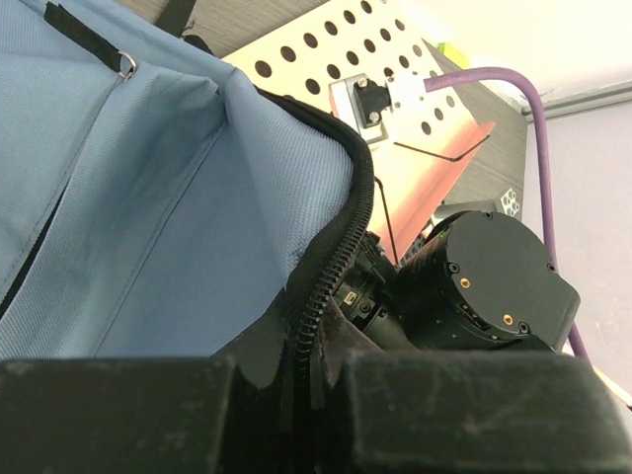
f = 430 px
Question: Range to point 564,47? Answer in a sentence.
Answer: The distance from the camera to point 564,47 is 68.3 cm.

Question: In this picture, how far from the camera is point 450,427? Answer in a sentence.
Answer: Looking through the camera, point 450,427 is about 3.1 cm away.

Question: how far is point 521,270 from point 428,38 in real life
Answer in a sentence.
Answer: Between point 428,38 and point 521,270, the distance is 61.6 cm.

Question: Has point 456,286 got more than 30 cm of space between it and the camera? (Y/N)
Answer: N

